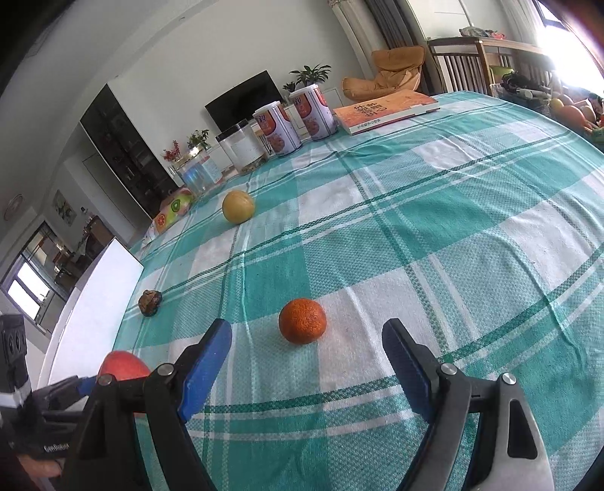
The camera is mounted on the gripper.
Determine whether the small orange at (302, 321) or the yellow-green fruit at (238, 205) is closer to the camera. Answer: The small orange.
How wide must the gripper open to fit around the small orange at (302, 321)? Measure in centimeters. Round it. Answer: 3 cm.
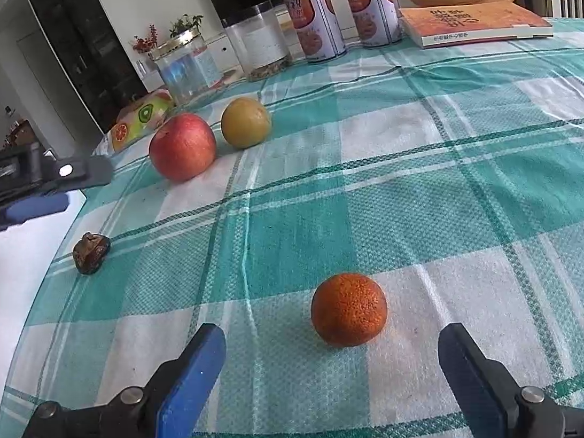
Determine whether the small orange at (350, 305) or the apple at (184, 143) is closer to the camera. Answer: The small orange.
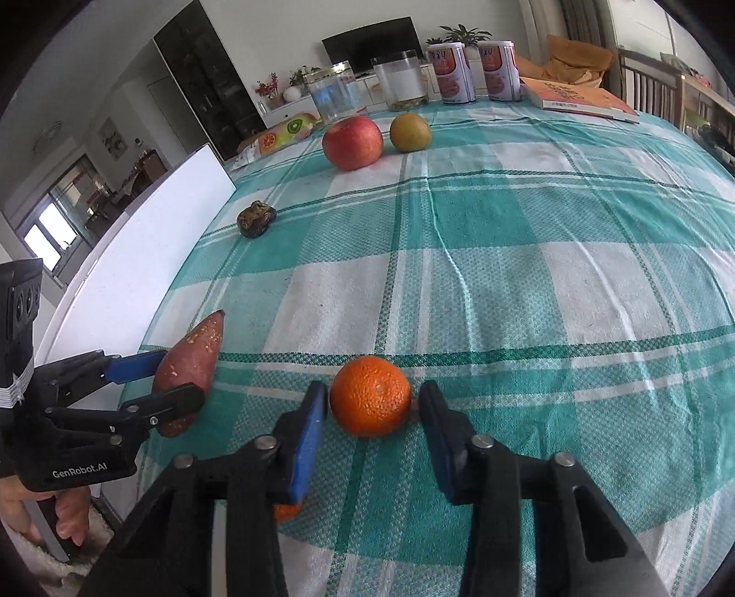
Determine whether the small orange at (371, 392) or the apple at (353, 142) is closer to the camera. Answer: The small orange.
